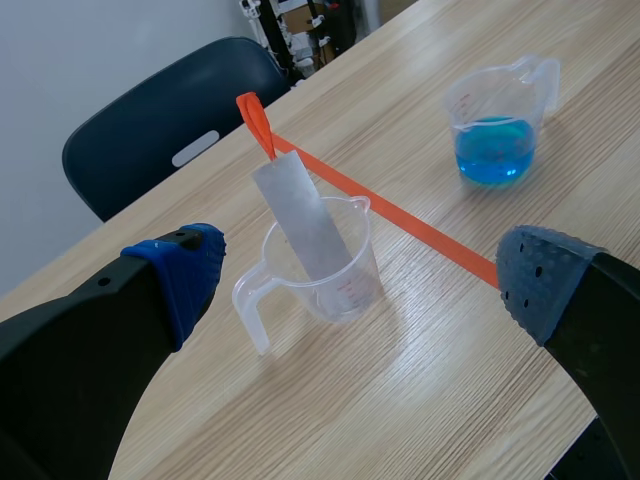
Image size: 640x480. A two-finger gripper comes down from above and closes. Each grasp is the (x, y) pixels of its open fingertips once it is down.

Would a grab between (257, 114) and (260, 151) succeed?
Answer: Yes

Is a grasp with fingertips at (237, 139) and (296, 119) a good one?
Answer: No

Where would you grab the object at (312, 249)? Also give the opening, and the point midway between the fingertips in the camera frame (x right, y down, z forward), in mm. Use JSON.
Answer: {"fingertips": [[254, 150], [276, 110]], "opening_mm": 55, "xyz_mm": [-49, -101, 337]}

